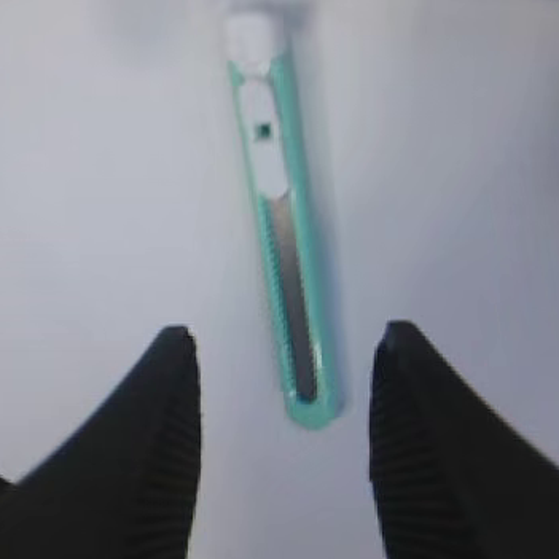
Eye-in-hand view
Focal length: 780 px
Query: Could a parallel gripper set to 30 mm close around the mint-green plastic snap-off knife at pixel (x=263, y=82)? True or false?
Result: True.
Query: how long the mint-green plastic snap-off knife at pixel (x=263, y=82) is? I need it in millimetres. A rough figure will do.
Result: 123 mm.
